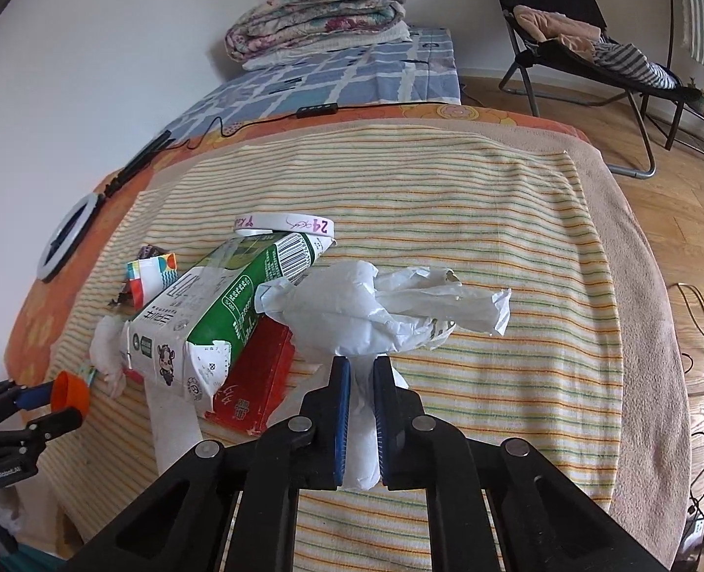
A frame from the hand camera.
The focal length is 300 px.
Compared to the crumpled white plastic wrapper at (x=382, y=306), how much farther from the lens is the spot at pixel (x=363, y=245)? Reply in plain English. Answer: Estimated 90 mm.
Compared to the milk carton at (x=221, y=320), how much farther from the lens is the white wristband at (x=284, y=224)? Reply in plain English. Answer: Estimated 55 mm.
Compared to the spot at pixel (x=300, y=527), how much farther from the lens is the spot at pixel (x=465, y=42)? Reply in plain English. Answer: Estimated 945 mm.
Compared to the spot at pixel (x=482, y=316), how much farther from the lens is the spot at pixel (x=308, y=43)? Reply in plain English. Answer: Estimated 764 mm.
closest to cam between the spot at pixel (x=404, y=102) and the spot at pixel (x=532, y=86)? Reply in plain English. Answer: The closer one is the spot at pixel (x=404, y=102).
